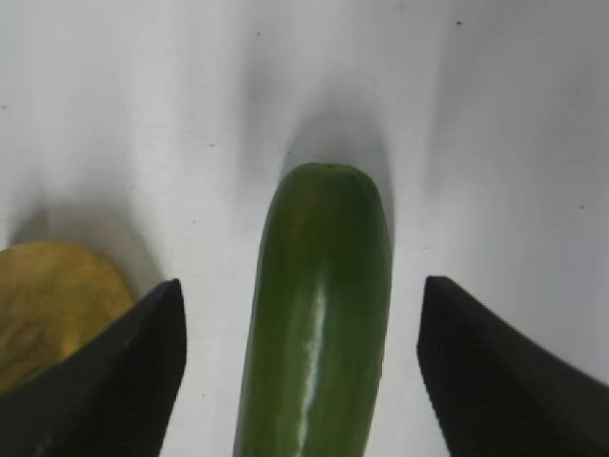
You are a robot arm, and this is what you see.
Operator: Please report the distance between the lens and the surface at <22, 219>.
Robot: roughly 0.192 m
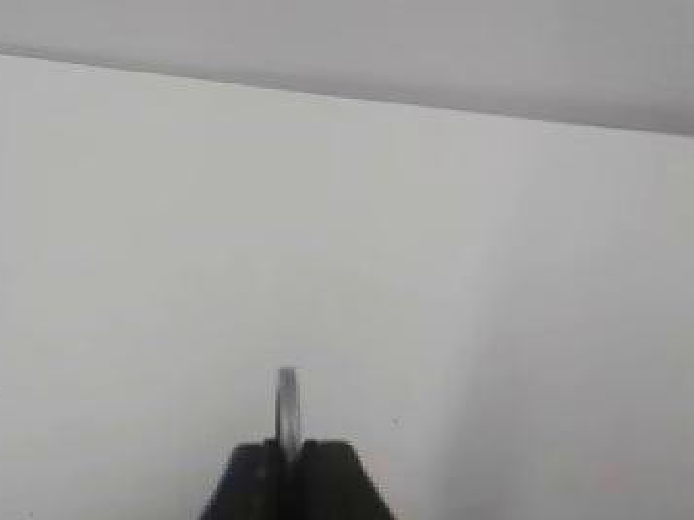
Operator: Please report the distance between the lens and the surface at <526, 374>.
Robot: roughly 0.311 m
